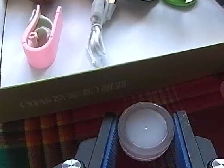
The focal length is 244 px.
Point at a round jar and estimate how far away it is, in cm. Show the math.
Pixel: (145, 131)
Edge pixels: (146, 102), (146, 161)
Apparent size = 161 - 102 = 59 px
True size ≈ 2.9 cm
Distance from the camera = focal length * true size / apparent size = 244 * 2.9 / 59 = 12.0 cm
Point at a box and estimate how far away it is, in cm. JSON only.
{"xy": [49, 100], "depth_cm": 12.2}
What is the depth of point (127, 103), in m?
0.145
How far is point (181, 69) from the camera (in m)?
0.139
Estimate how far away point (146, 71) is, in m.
0.129
